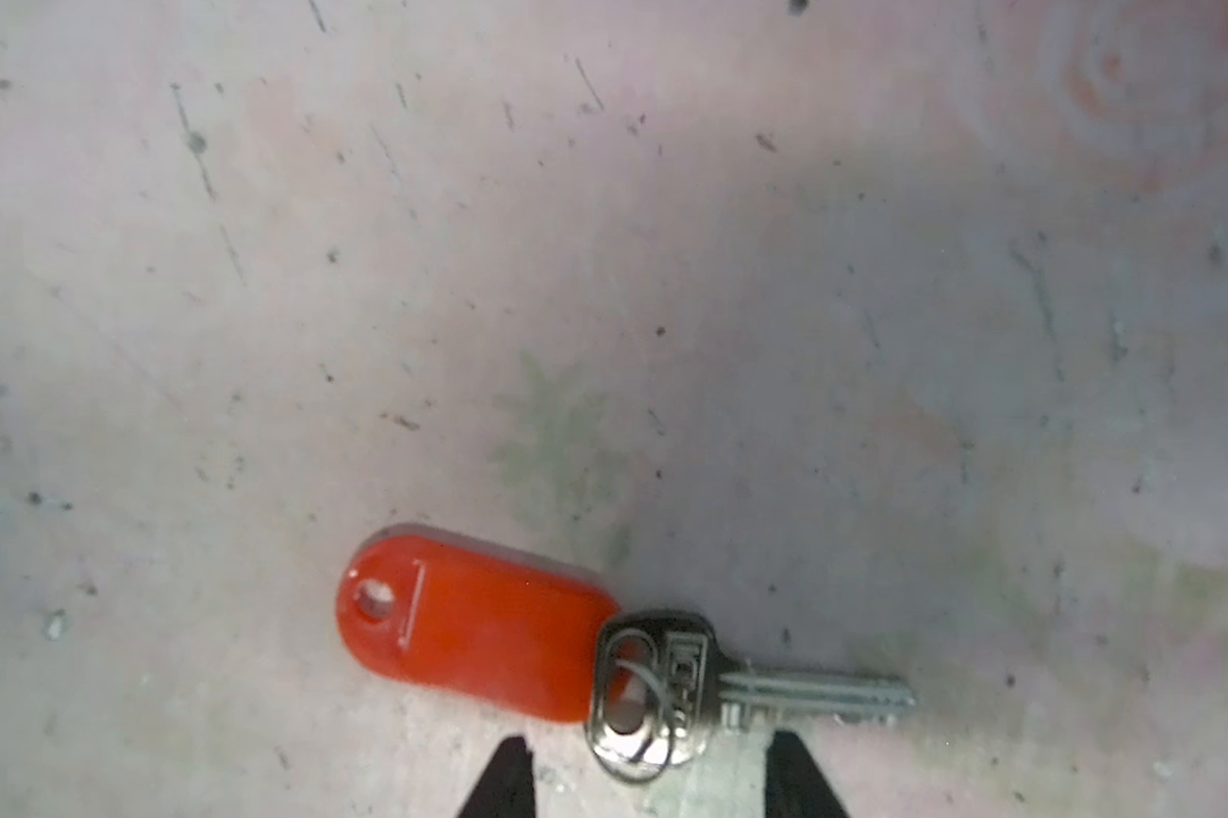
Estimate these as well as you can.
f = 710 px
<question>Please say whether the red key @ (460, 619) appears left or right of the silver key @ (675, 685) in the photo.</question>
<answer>left</answer>
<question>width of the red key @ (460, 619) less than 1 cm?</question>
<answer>no</answer>
